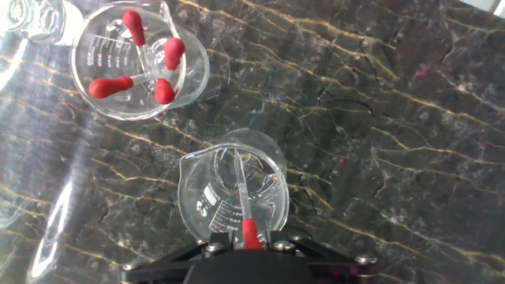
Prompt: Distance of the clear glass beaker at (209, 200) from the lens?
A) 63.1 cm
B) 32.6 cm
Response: B) 32.6 cm

